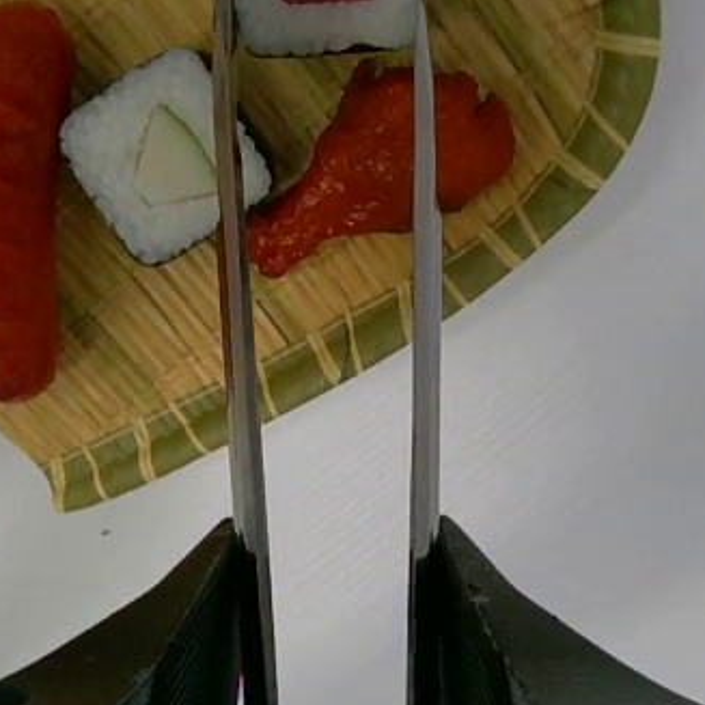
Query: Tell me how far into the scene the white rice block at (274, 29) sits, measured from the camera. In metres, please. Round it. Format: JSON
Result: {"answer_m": 0.18}
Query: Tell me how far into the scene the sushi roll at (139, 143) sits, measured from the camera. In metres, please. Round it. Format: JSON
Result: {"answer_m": 0.20}
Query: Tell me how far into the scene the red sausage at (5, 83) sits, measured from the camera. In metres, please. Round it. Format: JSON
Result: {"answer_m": 0.18}
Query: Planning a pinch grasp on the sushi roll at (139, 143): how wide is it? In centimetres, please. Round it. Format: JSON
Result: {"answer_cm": 3}
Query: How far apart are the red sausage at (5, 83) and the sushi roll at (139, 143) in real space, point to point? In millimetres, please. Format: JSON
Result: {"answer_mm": 31}
